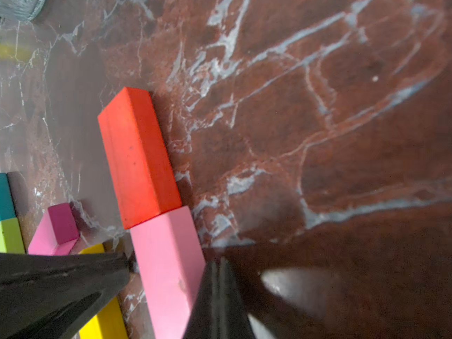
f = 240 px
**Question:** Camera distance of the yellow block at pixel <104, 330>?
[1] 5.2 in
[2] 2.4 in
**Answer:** 1

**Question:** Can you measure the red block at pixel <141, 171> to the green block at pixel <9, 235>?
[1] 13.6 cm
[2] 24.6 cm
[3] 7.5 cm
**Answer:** 2

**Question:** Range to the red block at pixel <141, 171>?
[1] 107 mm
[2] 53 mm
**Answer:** 1

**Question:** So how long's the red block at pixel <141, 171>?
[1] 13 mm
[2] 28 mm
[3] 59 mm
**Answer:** 3

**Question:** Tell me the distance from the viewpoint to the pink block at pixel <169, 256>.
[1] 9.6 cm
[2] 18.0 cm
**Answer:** 1

